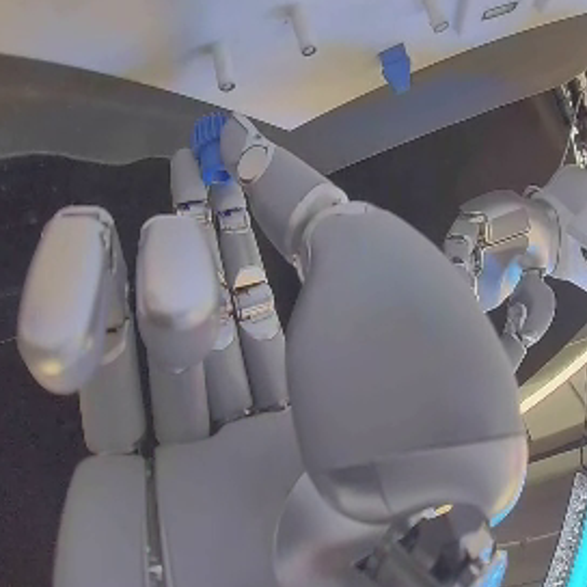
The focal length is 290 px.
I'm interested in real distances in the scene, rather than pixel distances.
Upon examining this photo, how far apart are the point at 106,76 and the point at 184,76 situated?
43 millimetres

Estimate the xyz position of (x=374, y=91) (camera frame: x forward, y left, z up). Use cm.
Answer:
(24.7, -7.9, 15.6)

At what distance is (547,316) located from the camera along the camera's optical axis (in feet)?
0.586

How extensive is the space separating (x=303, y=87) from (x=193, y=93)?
86 millimetres

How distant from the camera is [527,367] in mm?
1164

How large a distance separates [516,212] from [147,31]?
0.842ft

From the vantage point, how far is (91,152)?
0.177 meters

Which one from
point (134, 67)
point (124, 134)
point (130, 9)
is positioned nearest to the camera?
point (130, 9)

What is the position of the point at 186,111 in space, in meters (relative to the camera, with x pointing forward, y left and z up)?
(0.180, 0.077, 0.101)

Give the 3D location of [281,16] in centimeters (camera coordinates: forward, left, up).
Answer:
(11.2, 0.7, 10.5)

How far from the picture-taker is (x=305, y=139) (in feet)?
1.115

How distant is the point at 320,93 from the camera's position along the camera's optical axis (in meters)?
0.217

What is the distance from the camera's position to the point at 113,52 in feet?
0.311

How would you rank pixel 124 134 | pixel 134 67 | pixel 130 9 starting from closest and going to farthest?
pixel 130 9 → pixel 134 67 → pixel 124 134

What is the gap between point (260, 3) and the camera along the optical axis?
10.0 cm

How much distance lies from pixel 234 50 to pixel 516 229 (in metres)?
0.223

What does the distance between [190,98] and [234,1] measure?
0.281 feet

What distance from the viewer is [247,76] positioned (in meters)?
0.159

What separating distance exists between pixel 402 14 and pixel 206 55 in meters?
0.114

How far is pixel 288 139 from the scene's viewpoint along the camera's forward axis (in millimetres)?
313

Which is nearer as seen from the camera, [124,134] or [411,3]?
[411,3]

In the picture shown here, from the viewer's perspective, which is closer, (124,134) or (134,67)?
(134,67)
